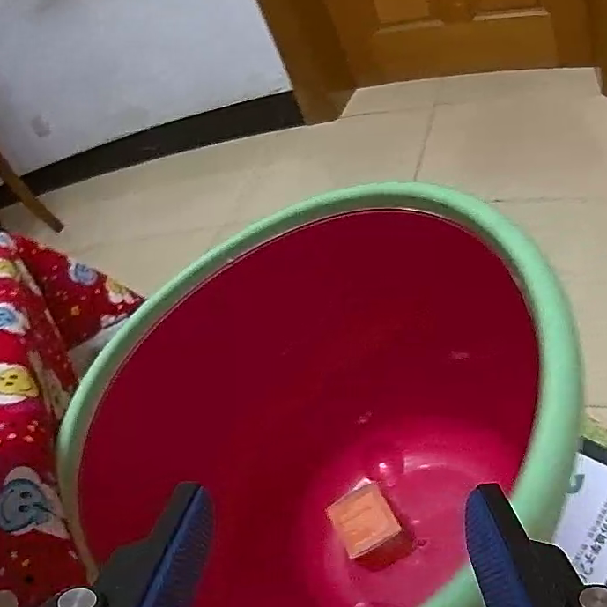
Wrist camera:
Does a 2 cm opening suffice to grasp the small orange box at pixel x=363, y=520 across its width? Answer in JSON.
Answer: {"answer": false}
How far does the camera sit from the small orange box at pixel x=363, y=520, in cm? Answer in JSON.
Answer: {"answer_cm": 39.1}
